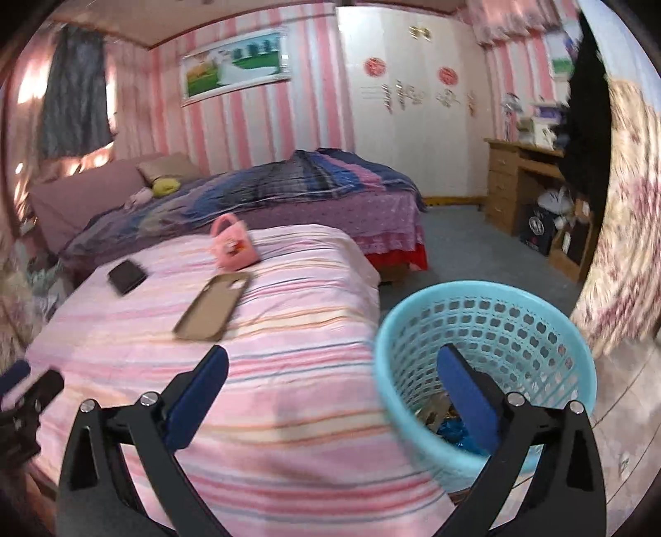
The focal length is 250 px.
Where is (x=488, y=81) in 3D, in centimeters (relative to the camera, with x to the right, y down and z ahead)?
(169.8, -203.9, 175.6)

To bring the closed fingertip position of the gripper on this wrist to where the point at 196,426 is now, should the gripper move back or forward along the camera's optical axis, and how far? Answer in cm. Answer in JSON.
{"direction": "back", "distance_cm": 6.1}

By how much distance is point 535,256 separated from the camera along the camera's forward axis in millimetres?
1307

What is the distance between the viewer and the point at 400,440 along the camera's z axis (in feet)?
0.51

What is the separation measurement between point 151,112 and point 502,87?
13.332 ft

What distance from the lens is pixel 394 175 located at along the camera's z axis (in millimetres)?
996

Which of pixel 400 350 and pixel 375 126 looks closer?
pixel 400 350

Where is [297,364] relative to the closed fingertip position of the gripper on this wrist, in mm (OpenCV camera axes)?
(-32, 51, 98)

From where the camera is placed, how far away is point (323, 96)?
2.36 meters

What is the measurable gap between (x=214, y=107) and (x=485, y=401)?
3.26 metres

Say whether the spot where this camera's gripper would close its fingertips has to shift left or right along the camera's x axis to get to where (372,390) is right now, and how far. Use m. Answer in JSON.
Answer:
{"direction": "right", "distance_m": 0.034}

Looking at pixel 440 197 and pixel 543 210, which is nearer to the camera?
pixel 543 210

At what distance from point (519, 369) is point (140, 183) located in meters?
2.97

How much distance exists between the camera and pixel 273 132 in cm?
251.8

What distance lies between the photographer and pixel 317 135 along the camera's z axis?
2576 millimetres

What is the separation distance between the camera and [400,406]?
0.17 meters

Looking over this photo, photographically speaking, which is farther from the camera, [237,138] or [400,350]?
[237,138]

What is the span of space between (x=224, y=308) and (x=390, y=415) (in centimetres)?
24.9

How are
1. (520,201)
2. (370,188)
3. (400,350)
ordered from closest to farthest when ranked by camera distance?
1. (400,350)
2. (370,188)
3. (520,201)

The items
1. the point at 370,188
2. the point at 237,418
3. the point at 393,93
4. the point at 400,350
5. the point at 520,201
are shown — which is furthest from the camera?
the point at 393,93

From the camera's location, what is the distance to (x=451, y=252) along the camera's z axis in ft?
4.84

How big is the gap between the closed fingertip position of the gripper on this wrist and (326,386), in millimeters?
96

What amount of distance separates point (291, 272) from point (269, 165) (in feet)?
7.10

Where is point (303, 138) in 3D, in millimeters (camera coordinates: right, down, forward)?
(-315, -1495, 2578)

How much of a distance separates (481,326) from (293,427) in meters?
0.28

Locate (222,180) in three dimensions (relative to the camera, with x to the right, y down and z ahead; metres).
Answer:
(-0.793, -0.662, 1.653)

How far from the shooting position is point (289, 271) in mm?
380
